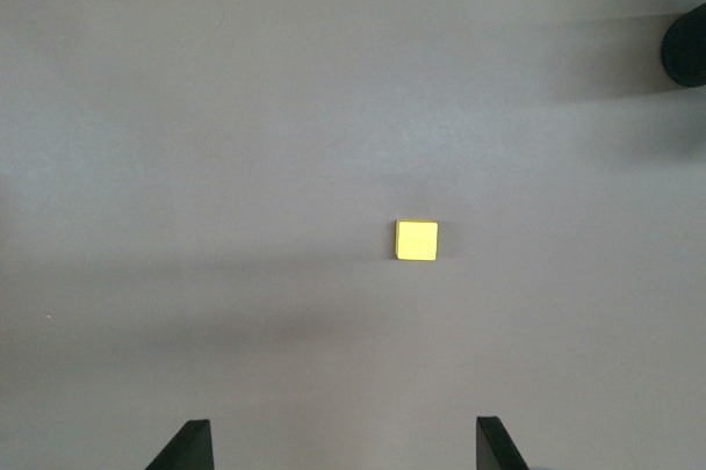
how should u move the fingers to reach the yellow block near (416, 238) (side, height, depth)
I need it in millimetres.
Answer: right 69 mm; up 42 mm; forward 430 mm
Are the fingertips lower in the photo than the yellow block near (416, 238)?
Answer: yes
